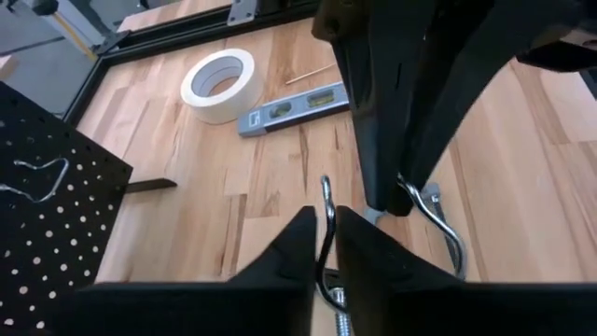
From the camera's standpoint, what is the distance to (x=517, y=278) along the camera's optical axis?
23.7cm

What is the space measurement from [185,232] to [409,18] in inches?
13.00

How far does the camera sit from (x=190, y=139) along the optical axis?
42.7cm

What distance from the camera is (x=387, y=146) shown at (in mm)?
99

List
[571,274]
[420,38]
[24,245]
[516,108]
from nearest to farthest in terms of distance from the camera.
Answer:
[420,38] → [571,274] → [24,245] → [516,108]

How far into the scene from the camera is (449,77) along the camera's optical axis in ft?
0.298

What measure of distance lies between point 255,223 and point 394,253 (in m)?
0.271

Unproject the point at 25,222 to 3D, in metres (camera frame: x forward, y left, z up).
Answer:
(0.273, 0.251, -0.047)

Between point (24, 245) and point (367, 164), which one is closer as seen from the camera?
point (367, 164)

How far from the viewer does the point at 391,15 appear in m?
0.086

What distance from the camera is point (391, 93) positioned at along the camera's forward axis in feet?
0.307

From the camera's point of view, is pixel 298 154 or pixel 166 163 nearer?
pixel 298 154

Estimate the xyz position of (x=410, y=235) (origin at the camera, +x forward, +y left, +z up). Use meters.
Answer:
(0.277, -0.101, -0.060)

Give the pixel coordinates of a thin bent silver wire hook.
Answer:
[326, 190]

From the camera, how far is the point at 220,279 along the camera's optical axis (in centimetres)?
30.7

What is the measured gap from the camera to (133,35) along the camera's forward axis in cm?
61.7

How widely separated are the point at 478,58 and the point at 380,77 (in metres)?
0.030

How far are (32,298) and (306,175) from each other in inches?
11.03
